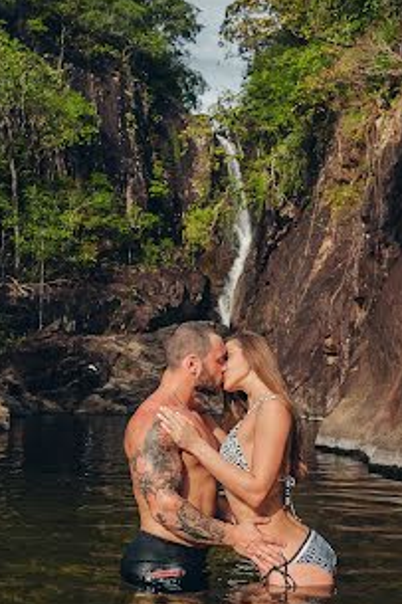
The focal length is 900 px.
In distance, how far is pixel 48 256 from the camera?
44.7m

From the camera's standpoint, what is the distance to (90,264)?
4697cm

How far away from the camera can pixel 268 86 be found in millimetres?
36926

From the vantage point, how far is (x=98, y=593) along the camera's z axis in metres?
6.09

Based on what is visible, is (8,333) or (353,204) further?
(8,333)

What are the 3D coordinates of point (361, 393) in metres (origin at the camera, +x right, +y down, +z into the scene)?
(3.31, 1.86, 18.75)

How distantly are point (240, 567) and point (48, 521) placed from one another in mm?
2832

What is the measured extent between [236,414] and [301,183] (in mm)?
29080

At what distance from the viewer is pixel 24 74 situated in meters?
47.0

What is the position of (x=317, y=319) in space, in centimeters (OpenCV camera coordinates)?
(384, 57, 2972)

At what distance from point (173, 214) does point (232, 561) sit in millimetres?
53454

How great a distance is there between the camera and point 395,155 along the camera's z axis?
2483cm

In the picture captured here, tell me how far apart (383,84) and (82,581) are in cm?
2227

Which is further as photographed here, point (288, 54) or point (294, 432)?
point (288, 54)

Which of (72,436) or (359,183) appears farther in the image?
(359,183)

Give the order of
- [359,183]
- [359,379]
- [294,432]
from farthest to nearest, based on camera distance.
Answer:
[359,183] > [359,379] > [294,432]

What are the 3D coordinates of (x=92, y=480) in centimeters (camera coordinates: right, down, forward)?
(-160, 260, 1342)

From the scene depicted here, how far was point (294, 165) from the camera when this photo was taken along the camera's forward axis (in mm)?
34517

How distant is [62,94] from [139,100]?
30.5 feet

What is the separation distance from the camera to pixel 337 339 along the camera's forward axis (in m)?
28.4

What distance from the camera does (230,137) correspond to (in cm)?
4794

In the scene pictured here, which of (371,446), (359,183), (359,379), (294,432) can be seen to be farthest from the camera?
(359,183)

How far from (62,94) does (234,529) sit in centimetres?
5078
